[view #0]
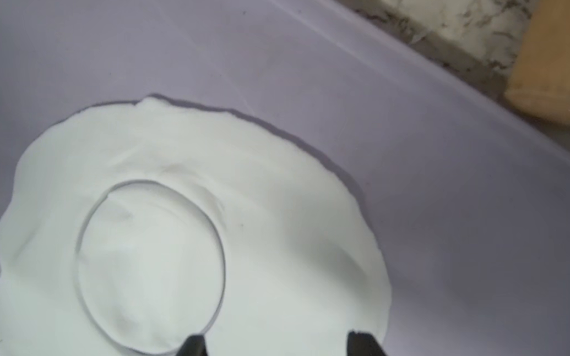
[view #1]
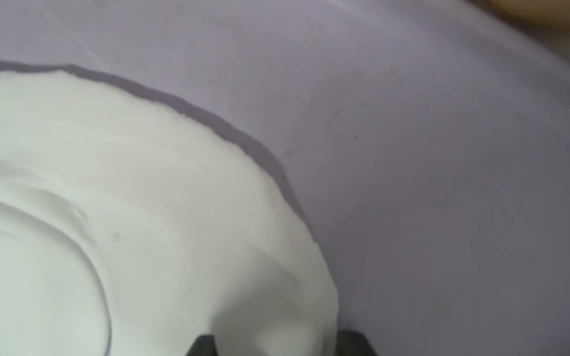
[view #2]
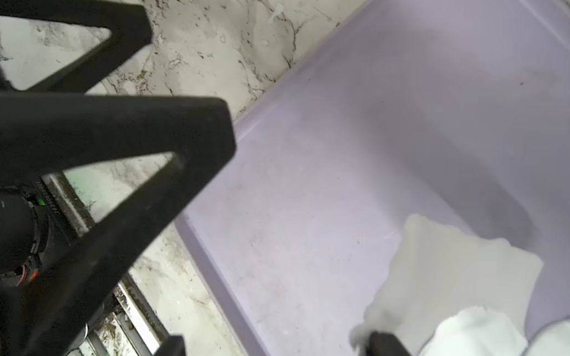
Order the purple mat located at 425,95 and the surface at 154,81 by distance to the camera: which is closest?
the purple mat located at 425,95
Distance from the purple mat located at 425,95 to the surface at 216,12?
0.160 m
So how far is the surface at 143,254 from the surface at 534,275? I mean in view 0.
0.142 m
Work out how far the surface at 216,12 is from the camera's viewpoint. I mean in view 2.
0.271 m
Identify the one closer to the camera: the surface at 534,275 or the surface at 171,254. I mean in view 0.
the surface at 534,275
